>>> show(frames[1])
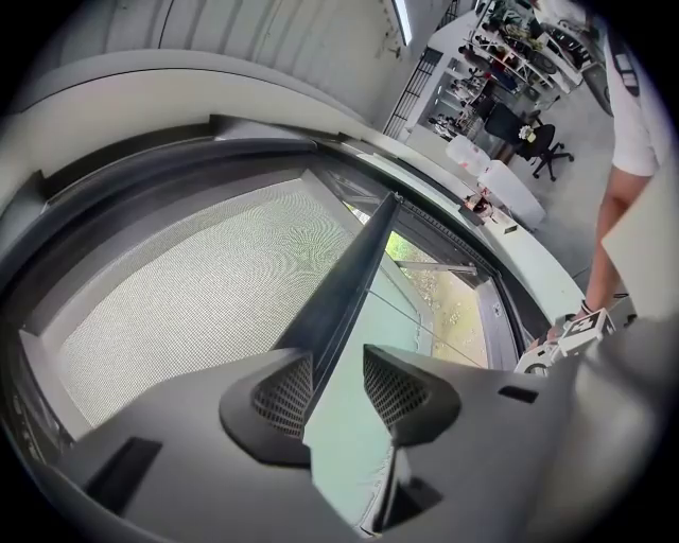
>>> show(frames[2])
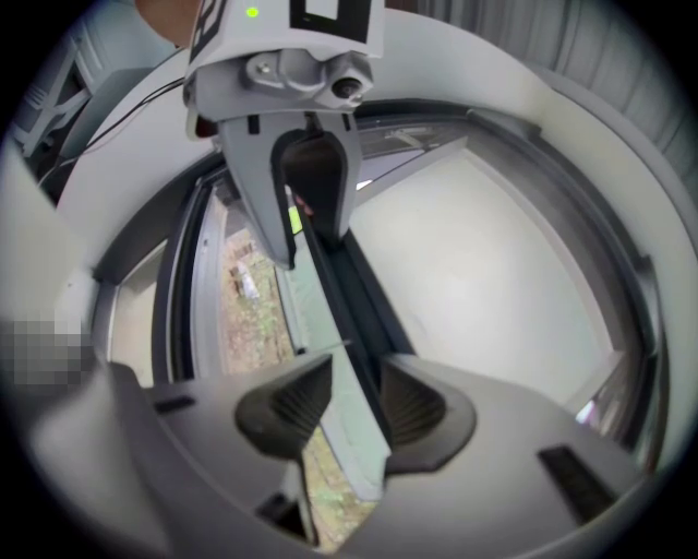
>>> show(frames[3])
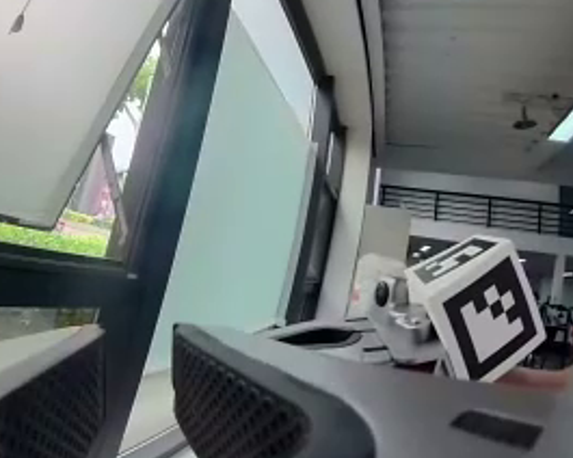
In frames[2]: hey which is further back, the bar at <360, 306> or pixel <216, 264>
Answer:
pixel <216, 264>
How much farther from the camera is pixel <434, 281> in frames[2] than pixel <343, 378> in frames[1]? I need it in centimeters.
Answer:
5.1
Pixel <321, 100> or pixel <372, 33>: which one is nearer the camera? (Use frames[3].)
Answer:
pixel <372, 33>
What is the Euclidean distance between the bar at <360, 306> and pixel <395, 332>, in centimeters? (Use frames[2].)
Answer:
3.2
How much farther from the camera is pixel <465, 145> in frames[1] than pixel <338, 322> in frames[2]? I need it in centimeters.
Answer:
97.4
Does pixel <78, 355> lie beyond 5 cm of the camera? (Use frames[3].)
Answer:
yes
